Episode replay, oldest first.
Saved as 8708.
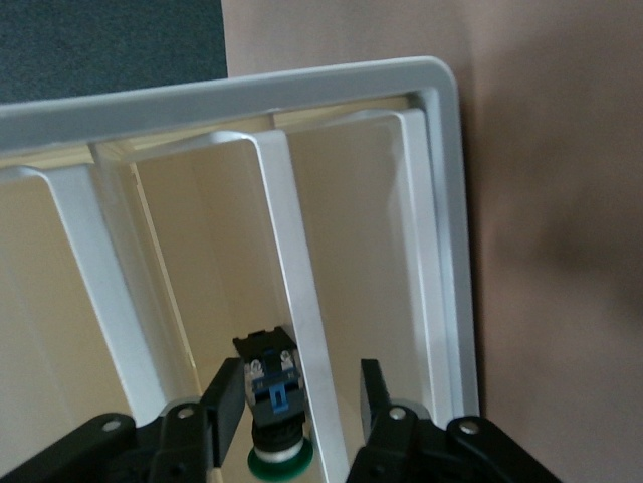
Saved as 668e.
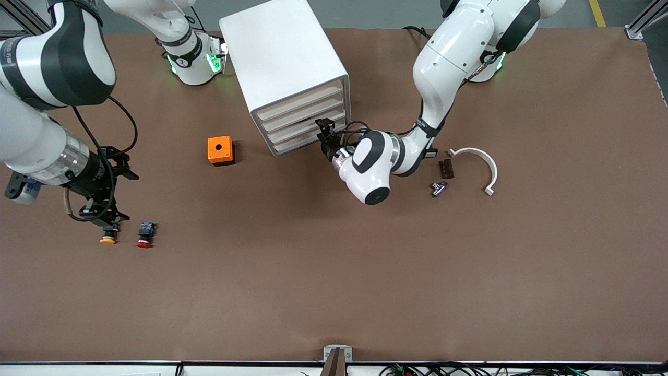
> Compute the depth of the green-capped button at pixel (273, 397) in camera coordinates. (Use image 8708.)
18.8 centimetres
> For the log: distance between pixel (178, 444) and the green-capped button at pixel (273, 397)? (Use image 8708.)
9.6 centimetres
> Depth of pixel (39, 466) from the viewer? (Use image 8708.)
9.1 centimetres
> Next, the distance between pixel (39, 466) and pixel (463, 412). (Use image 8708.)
18.6 centimetres
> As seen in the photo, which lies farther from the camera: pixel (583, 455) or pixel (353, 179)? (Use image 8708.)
pixel (353, 179)
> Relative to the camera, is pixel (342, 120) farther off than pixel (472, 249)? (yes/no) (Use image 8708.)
no
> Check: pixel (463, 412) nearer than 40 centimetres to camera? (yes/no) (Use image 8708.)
yes
